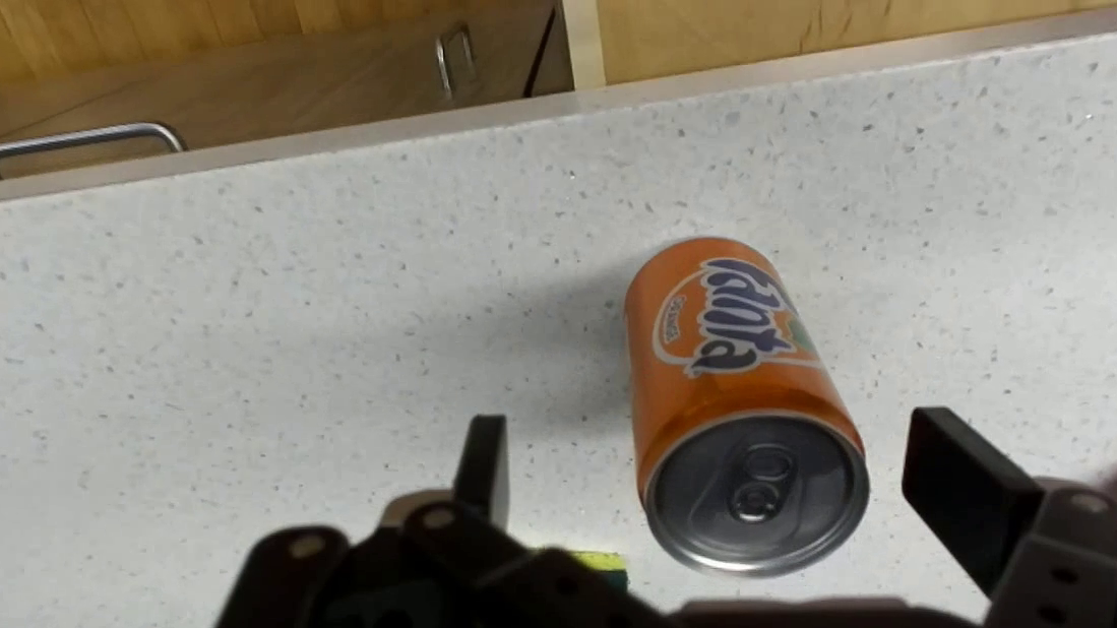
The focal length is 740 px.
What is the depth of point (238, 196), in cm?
25.2
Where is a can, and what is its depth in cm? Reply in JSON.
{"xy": [752, 471], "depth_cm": 17.7}
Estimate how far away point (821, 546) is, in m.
0.188
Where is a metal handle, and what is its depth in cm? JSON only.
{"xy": [129, 130], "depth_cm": 35.9}
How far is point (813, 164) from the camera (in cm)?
24.1
